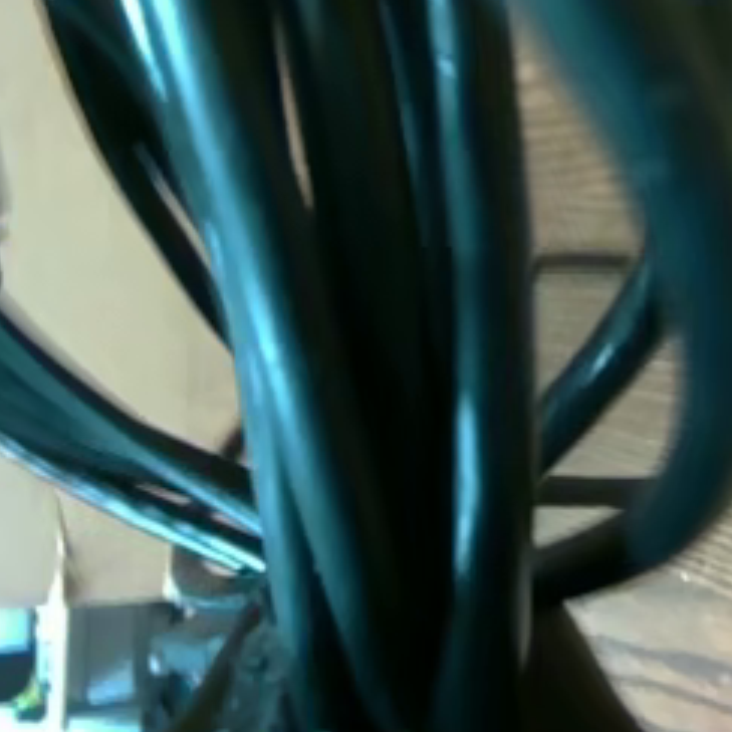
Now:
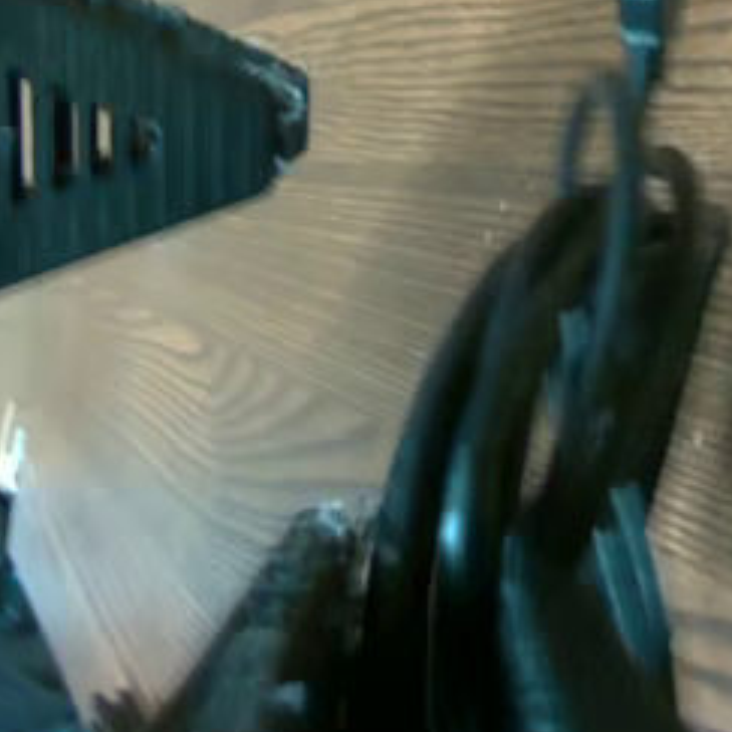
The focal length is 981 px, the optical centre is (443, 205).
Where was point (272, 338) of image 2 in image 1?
hidden
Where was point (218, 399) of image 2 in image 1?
hidden
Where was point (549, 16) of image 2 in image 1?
hidden
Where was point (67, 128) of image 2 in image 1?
moved
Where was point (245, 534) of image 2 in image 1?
hidden
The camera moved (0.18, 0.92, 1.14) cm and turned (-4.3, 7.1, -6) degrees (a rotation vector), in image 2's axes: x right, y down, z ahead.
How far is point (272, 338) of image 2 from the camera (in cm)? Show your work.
Match in image 1: hidden, so can't triangulate
Depth by eye ~ 42.5 cm
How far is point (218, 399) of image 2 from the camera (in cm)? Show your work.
Match in image 1: hidden, so can't triangulate
Depth by eye ~ 47.4 cm
